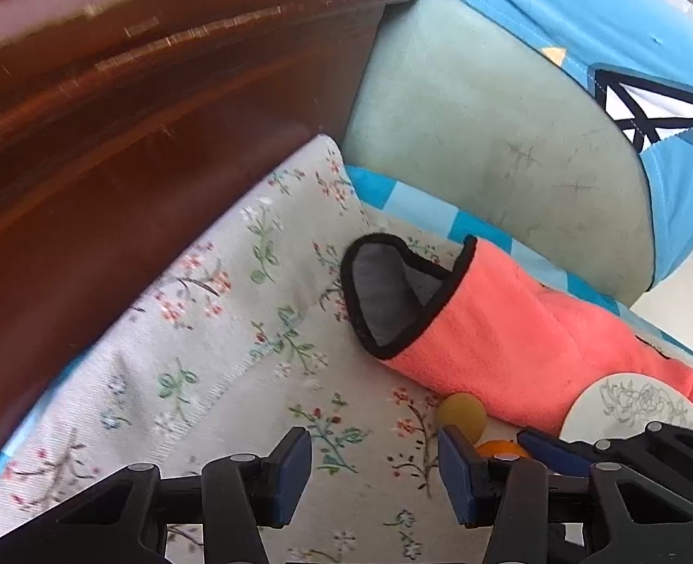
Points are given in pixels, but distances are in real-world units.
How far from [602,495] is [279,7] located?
0.20 meters

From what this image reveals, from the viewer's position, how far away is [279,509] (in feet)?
0.30

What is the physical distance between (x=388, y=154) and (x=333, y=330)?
0.660ft

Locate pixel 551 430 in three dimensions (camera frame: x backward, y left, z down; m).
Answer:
(-0.243, -0.119, 0.085)

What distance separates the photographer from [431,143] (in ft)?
1.25

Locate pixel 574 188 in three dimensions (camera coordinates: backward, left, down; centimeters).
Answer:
(-34.1, -18.2, -7.9)

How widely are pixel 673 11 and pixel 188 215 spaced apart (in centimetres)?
35.5

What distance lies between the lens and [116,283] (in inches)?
7.56

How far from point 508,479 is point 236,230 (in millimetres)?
194

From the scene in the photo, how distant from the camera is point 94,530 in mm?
64

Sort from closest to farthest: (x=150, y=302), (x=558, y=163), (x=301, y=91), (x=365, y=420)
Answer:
(x=150, y=302) → (x=365, y=420) → (x=301, y=91) → (x=558, y=163)

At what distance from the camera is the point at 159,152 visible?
178mm

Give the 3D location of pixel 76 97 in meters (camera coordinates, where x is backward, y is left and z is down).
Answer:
(-0.106, 0.074, -0.052)

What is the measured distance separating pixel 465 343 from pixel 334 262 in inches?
4.17

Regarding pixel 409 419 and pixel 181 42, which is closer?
pixel 181 42

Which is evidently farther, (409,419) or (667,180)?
(667,180)

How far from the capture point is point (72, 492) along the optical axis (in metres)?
0.15

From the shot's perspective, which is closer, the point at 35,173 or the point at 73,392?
the point at 35,173

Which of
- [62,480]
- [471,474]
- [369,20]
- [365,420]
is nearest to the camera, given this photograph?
[471,474]

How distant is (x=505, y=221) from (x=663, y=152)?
153 millimetres

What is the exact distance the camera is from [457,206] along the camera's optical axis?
1.322 ft

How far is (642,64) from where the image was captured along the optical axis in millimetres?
258

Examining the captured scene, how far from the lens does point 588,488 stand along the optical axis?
81mm
